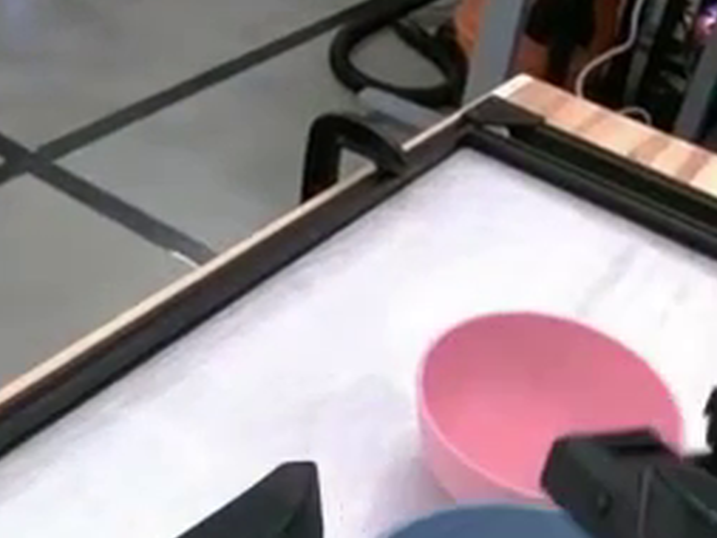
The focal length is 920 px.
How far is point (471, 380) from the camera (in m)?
0.567
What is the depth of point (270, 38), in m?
3.477
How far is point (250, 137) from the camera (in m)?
2.868
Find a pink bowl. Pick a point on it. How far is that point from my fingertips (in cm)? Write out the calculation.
Where the fingertips would meet: at (481, 509), depth ≈ 11.0 cm
Pink bowl: at (531, 380), depth ≈ 58.0 cm
Forward = object depth - fingertip depth = 58.0 - 11.0 = 47.0 cm
Right of the fingertips ≈ 7.5 cm
Down from the fingertips ≈ 0.1 cm
Total distance = sqrt(forward^2 + right^2 + down^2) = sqrt(47.0^2 + 7.5^2 + 0.1^2) = 47.6 cm
